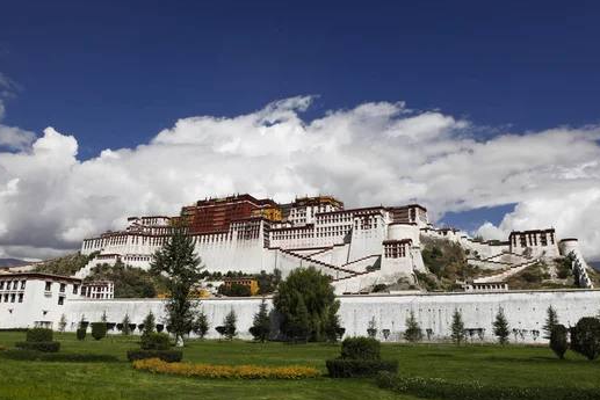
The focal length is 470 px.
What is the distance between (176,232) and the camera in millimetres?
34361

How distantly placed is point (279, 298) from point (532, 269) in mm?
45989

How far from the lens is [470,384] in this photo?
1202 centimetres

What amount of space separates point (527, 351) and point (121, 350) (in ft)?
76.1

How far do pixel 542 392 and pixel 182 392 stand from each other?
8475 millimetres

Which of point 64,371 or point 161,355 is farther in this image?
point 161,355

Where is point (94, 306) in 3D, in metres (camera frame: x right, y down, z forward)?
(-25.45, 13.25, 56.96)

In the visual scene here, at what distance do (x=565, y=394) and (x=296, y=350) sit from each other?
19497 mm

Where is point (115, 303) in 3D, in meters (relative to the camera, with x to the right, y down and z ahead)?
(-22.43, 12.58, 55.99)

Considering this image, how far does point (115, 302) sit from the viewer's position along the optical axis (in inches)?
2207

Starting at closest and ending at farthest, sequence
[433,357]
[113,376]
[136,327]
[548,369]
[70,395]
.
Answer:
[70,395]
[113,376]
[548,369]
[433,357]
[136,327]

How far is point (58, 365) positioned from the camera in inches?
637

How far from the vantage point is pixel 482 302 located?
40.6 meters

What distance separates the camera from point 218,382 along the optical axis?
13.7m

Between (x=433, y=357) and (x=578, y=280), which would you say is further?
(x=578, y=280)

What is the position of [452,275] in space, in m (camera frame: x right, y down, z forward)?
(25.34, 12.68, 79.19)

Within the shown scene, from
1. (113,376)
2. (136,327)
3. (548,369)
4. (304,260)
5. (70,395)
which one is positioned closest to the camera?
(70,395)

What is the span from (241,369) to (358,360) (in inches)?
143

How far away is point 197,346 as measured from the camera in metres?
32.1

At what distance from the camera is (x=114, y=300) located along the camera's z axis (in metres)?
56.4

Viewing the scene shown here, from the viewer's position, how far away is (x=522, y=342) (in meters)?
38.4

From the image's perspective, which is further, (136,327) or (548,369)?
(136,327)

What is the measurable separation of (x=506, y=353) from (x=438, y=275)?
52.6m
